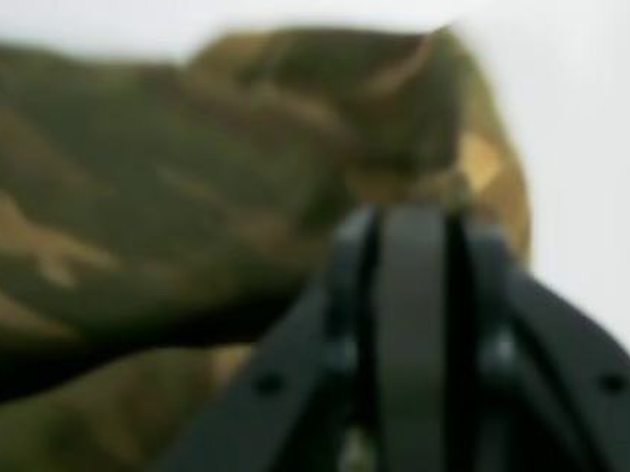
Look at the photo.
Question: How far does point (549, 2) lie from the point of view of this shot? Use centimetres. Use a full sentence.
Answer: The range from the camera to point (549, 2) is 27.0 cm.

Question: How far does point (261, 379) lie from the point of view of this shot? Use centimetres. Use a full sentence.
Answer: The range from the camera to point (261, 379) is 8.8 cm.

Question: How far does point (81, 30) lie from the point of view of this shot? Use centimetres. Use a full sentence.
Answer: The range from the camera to point (81, 30) is 29.8 cm.

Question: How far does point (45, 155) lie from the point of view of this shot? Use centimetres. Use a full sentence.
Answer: The range from the camera to point (45, 155) is 26.2 cm.

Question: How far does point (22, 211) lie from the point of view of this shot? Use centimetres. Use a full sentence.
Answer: The range from the camera to point (22, 211) is 25.3 cm.

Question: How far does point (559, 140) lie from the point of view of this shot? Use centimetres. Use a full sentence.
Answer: The range from the camera to point (559, 140) is 24.6 cm.

